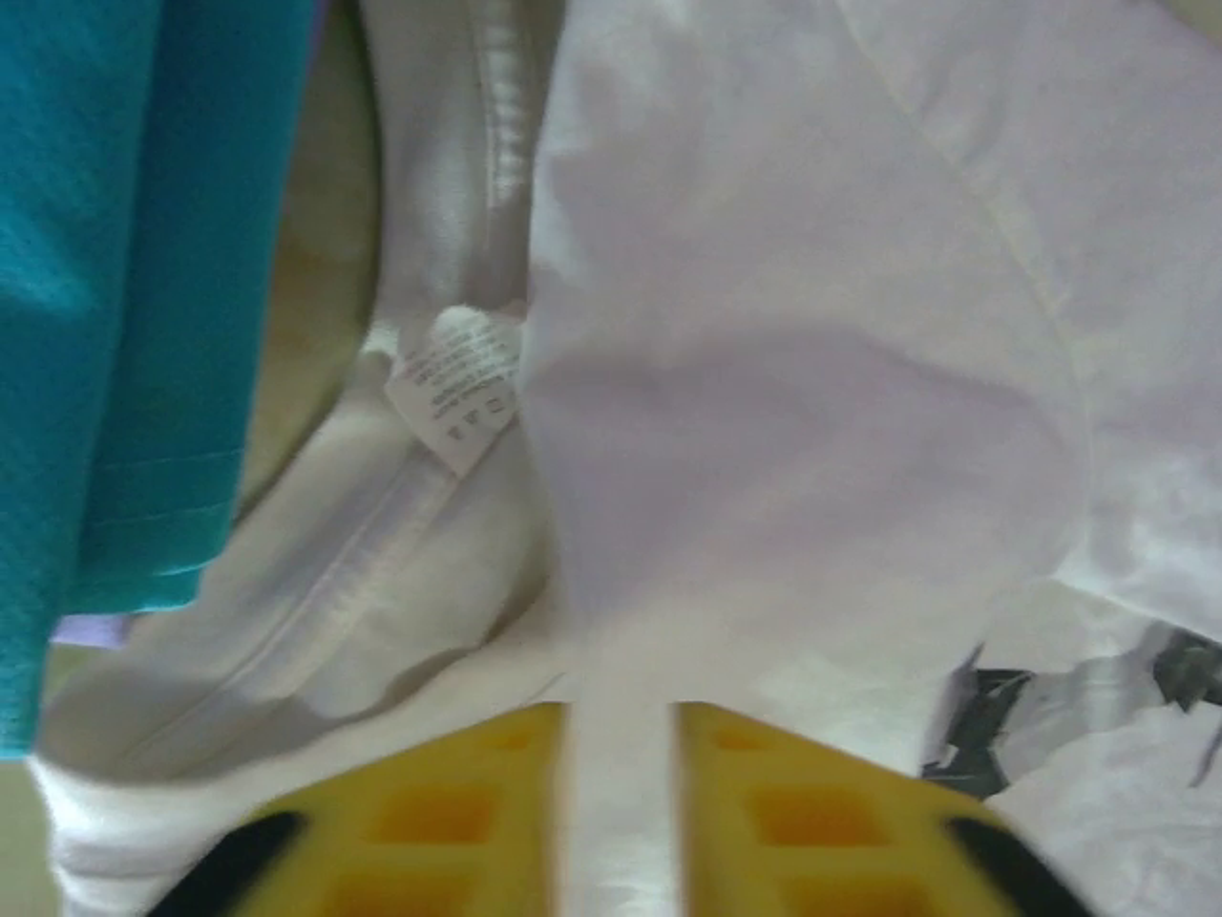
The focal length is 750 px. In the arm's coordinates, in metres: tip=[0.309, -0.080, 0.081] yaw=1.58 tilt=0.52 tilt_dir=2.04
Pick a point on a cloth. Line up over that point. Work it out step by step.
Cloth: pixel (146, 142)
Spot straight below the gripper: (470, 517)
Error right in the image ≈ -0.044 m
Error up in the image ≈ 0.065 m
Image right, in the arm's axes = (cos(yaw), sin(yaw)) = (cos(1.58), sin(1.58)) = (-0.009, 1.000)
Image up, in the arm's axes = (-sin(yaw), cos(yaw)) = (-1.000, -0.009)
Move = error right * image right + error up * image up = -0.044 * (-0.009, 1.000) + 0.065 * (-1.000, -0.009) = (-0.065, -0.045) m
Goal = tip + move = (0.309, -0.080) + (-0.065, -0.045) = (0.244, -0.125) m
Distance to move = sqrt((-0.065)^2 + (-0.045)^2) = 0.079 m
Already lined up (within 0.02 m)? 0.079 >= 0.02, so no
